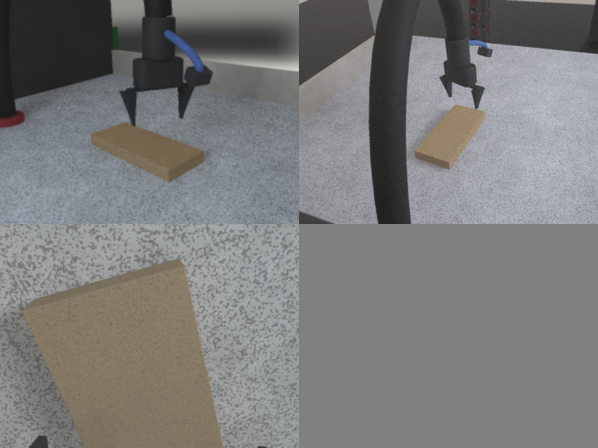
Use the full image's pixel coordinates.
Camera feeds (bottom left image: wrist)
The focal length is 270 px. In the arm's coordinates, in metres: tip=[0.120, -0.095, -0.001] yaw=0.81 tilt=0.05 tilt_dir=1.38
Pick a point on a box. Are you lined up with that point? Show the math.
Box: at (132, 369)
Going straight down, the gripper lands at: (144, 374)
Error right in the image ≈ -0.010 m
Error up in the image ≈ 0.003 m
Image right, in the arm's axes = (cos(yaw), sin(yaw)) = (cos(0.81), sin(0.81)) = (0.689, 0.724)
Image up, in the arm's axes = (-sin(yaw), cos(yaw)) = (-0.724, 0.689)
Move = error right × image right + error up × image up = -0.010 × (0.689, 0.724) + 0.003 × (-0.724, 0.689) = (-0.009, -0.005) m
New position = tip + move = (0.120, -0.095) + (-0.009, -0.005) = (0.111, -0.100) m
Length of the move = √((-0.009)² + (-0.005)²) = 0.010 m
Lined up (within 0.02 m)? 0.010 < 0.02, so yes
